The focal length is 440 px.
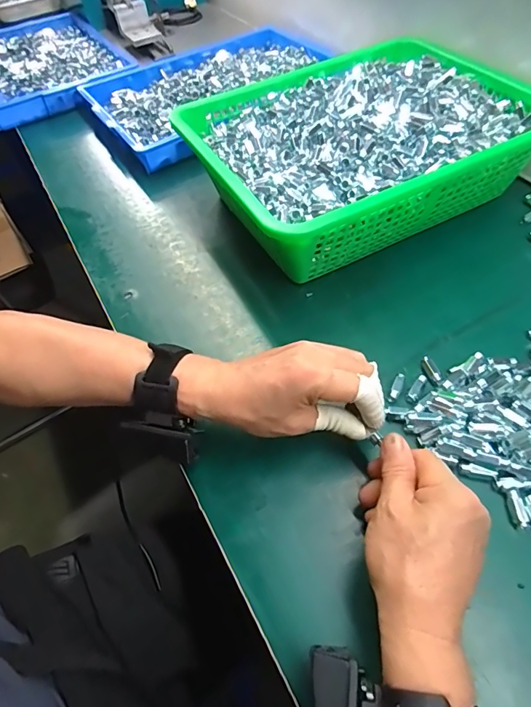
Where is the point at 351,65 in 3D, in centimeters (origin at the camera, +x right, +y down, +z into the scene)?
(12.2, -40.9, 61.2)

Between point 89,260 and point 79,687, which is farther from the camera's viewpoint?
point 89,260

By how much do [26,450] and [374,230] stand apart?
1.160m

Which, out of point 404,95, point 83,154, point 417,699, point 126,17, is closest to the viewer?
point 417,699

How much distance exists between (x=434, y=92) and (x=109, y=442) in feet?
3.560

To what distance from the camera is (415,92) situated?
1.761 ft

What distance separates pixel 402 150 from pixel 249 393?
35.1cm

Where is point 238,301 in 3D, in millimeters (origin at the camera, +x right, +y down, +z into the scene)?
(-31, -60, 505)

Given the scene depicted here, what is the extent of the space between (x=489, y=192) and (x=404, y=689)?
0.524 meters

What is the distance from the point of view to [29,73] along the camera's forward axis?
88.2 cm

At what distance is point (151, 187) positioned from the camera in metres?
0.669

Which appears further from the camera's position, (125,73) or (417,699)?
(125,73)

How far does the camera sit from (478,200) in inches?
21.27

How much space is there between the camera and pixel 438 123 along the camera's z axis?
0.503 meters

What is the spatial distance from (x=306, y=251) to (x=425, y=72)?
1.076ft

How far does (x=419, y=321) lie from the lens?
0.470 metres

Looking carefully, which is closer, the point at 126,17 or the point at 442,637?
the point at 442,637

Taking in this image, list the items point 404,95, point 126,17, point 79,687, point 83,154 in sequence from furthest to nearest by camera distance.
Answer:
point 126,17
point 83,154
point 404,95
point 79,687

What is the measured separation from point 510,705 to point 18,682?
365 mm

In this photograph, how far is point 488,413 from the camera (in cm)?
38.5

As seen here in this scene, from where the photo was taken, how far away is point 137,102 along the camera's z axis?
763 millimetres

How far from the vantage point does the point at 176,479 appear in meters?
1.121

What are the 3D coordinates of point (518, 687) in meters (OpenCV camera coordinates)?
(0.162, 0.214, 0.291)
